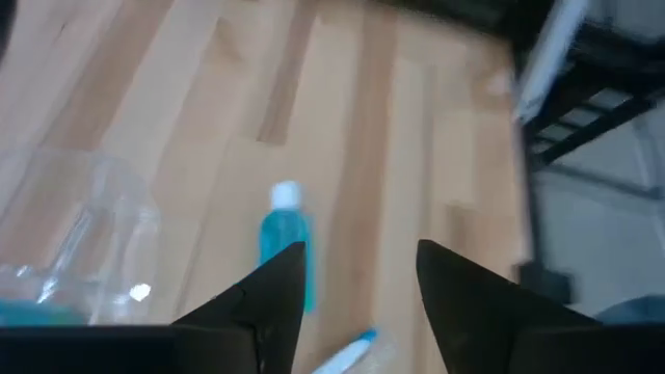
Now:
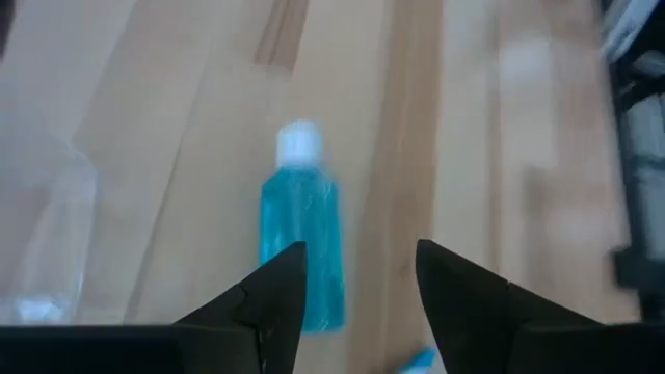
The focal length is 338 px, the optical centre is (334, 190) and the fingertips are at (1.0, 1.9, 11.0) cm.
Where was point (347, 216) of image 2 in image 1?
[318, 239]
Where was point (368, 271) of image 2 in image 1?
[333, 276]
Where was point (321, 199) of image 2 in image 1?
[298, 230]
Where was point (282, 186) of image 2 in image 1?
[272, 222]
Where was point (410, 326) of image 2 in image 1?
[361, 313]
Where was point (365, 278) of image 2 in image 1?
[331, 280]
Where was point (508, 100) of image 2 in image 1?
[439, 157]
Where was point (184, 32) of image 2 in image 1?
[212, 123]
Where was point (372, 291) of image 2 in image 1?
[335, 289]
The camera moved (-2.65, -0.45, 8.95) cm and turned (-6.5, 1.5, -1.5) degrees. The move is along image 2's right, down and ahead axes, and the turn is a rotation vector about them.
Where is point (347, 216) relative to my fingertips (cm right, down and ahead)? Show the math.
Same point in image 1: (318, 239)
Lens distortion: small
Corrected for the turn = (318, 239) rotated by (6.5, -1.5, 1.5) degrees = (309, 200)
Parallax in x = 309 - 347 = -38 px
Pixels from centre = 309 - 334 = -25 px
Depth = (focal length * move right - pixels from centre * move ahead) / parallax = (338 * (-2.65) - (-25) * 8.95) / (-38) = (-895.7 - (-223.75)) / (-38) = -671.95 / (-38) = 17.7 cm
Right of the camera = (x - centre x) * depth / focal length = (347 - 334) * 17.7 / 338 = 0.7 cm
Down from the camera = (y - centre y) * depth / focal length = (216 - 190) * 17.7 / 338 = 1.4 cm
Offset = (right, down, depth) - fingertips = (0.7, 1.4, 17.7) - (1.0, 1.9, 11.0) = (-0.3, -0.5, 6.7) cm
Would the fingertips close on that exact spot? no
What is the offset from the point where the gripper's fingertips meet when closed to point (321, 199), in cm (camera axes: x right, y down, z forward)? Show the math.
Same point in image 1: (298, 230)
Lens distortion: small
Corrected for the turn = (298, 230) rotated by (6.5, -1.5, 1.5) degrees = (289, 190)
Parallax in x = 289 - 321 = -32 px
Pixels from centre = 289 - 334 = -45 px
Depth = (focal length * move right - pixels from centre * move ahead) / parallax = (338 * (-2.65) - (-45) * 8.95) / (-32) = (-895.7 - (-402.75)) / (-32) = -492.95 / (-32) = 15.4 cm
Right of the camera = (x - centre x) * depth / focal length = (321 - 334) * 15.4 / 338 = -0.6 cm
Down from the camera = (y - centre y) * depth / focal length = (199 - 190) * 15.4 / 338 = 0.4 cm
Offset = (right, down, depth) - fingertips = (-0.6, 0.4, 15.4) - (1.0, 1.9, 11.0) = (-1.6, -1.5, 4.4) cm
Would the fingertips close on that exact spot? no
